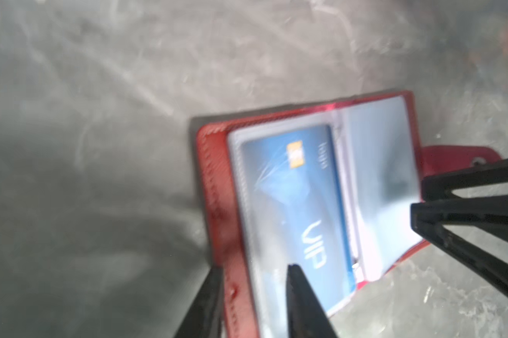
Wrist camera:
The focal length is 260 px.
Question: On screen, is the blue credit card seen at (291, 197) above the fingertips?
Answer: Yes.

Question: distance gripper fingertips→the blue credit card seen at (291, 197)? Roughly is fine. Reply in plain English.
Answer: The fingertips are 42 millimeters from the blue credit card.

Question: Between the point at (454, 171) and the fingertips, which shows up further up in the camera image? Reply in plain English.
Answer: In the camera image, the point at (454, 171) appears further up.

